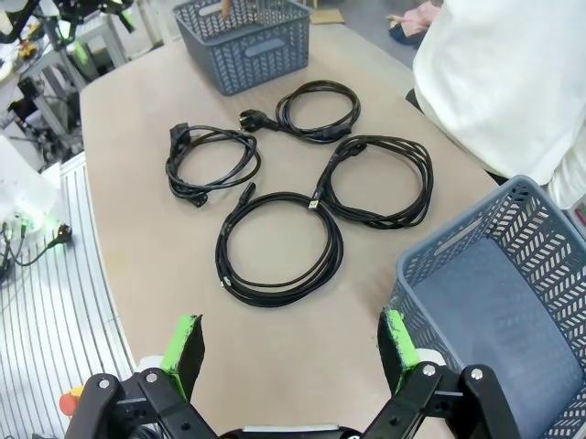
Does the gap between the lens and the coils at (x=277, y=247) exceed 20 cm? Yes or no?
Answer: Yes
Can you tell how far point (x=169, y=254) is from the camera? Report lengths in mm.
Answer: 450
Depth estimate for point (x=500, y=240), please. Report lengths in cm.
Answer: 40.2
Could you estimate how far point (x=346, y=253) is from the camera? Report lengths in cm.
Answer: 43.0
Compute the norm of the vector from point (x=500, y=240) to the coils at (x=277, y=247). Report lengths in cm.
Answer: 31.4
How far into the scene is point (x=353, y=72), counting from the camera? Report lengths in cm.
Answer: 63.4
